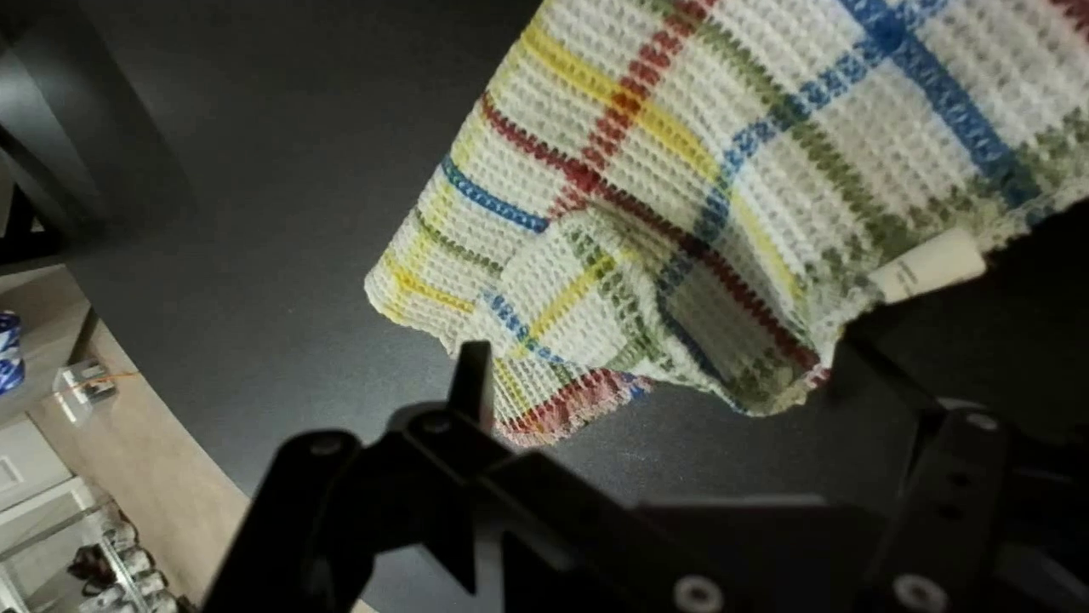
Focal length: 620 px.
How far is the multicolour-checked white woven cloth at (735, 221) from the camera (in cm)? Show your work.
Real span: about 20.1 cm
Edges: (405, 221), (1034, 221)
Span in pixels = 1034 - 405 = 629 px
Distance = focal length * real span / span in pixels = 620 * 20.1 / 629 = 19.8 cm
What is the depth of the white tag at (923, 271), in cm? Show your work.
Real span: about 2.3 cm
Edges: (881, 291), (976, 247)
Span in pixels = sqrt((976 - 881)^2 + (291 - 247)^2) = 105 px
Distance = focal length * real span / span in pixels = 620 * 2.3 / 105 = 13.6 cm
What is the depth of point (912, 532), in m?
0.08
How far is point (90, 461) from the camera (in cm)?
334.9
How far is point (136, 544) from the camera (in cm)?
333.0
